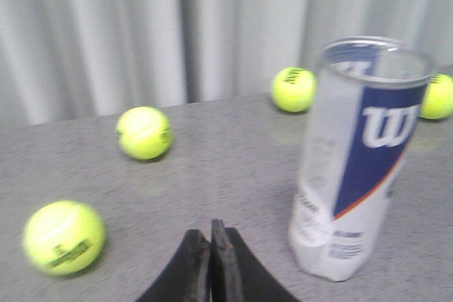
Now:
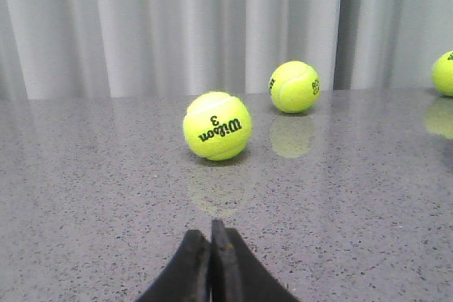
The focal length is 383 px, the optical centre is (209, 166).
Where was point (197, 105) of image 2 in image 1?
[34, 232]
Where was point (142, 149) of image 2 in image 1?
out of view
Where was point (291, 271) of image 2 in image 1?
out of view
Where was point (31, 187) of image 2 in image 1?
out of view
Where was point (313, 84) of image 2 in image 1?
[164, 135]
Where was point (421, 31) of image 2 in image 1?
[265, 38]
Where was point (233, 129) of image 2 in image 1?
[81, 253]
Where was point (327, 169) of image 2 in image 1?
hidden
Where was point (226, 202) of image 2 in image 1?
out of view
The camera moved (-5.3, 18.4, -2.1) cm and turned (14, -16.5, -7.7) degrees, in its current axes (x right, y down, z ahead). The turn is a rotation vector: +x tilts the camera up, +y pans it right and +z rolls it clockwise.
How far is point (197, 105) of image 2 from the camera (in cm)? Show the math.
Match in image 1: (34, 232)
Lens distortion: small
Without the rotation = (34, 232) rotated by (-14, 16.5, 7.7) degrees = (135, 307)
Shift in y = 307 - 105 = 202 px
Pixels from centre = 307 - 166 = 141 px
Depth = (focal length * move down - pixels from centre * move ahead) / shift = (383 * 18.4 - 141 * (-2.1)) / 202 = (7047.2 - (-296.1)) / 202 = 7343.3 / 202 = 36.4 cm
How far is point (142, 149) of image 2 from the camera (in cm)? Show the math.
Match in image 1: out of view, so can't triangulate
Depth: about 42.4 cm
